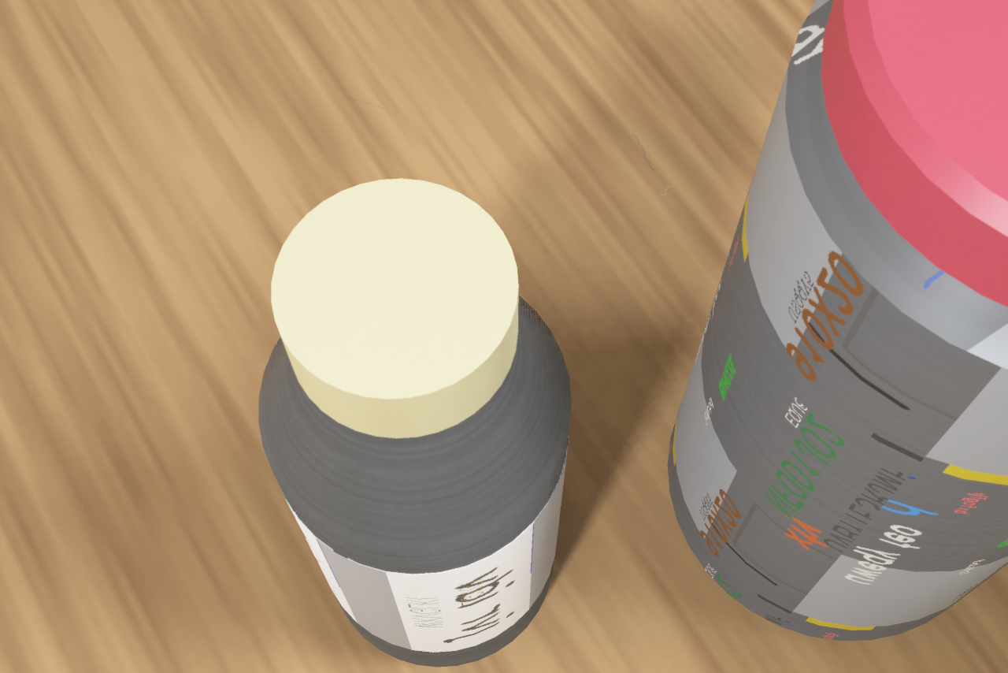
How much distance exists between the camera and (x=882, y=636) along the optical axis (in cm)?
25.1

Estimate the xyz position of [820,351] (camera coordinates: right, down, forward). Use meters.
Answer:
(0.040, 0.002, 0.163)

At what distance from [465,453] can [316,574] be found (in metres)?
0.106

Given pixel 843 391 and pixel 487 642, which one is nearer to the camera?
pixel 843 391

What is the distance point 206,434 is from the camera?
0.911 feet

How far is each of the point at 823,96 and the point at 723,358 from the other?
0.195 feet

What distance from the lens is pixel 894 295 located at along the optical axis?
0.466 ft

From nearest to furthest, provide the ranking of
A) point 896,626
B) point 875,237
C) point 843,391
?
point 875,237
point 843,391
point 896,626

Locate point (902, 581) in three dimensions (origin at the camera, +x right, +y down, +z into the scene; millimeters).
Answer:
(65, 40, 211)

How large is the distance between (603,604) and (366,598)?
0.213 feet

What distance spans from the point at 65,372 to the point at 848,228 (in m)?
0.195

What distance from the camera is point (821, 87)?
15.0cm

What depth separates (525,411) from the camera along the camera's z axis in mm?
176

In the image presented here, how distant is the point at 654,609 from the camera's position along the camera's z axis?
10.29 inches

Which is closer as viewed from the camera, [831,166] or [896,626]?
[831,166]

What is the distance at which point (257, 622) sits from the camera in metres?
0.261

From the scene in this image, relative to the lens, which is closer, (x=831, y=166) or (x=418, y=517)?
(x=831, y=166)

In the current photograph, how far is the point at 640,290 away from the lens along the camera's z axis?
29.2cm

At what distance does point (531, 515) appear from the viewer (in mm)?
191

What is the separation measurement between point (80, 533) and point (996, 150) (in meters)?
0.205

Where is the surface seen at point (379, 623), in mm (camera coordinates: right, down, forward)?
(-22, 51, 230)

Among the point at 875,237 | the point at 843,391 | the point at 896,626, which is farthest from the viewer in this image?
the point at 896,626

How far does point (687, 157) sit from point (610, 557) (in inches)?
3.90
